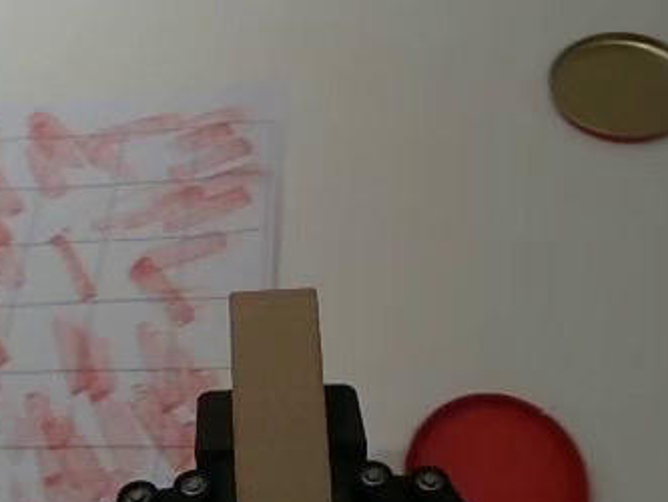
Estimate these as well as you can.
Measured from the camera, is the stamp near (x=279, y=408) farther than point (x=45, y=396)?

Nope

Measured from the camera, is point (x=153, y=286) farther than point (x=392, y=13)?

Nope

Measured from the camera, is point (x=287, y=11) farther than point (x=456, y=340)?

Yep

